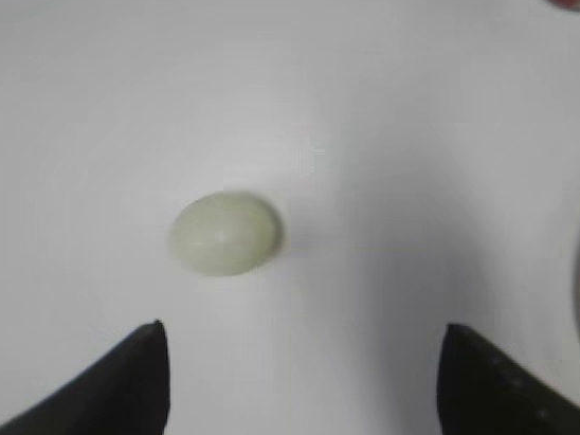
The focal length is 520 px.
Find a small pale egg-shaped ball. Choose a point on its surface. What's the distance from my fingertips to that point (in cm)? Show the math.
Where the fingertips would meet: at (303, 367), depth ≈ 12.0 cm
Small pale egg-shaped ball: at (224, 234), depth ≈ 27.2 cm
Ahead = object depth - fingertip depth = 27.2 - 12.0 = 15.2 cm
Right of the fingertips ≈ -3.9 cm
Down from the fingertips ≈ -2.8 cm
Total distance = √(ahead² + right² + down²) = √(15.2² + (-3.9)² + (-2.8)²) = 15.9 cm
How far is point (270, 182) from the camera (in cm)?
31.2
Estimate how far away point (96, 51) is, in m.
0.31
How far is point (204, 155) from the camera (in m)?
0.31
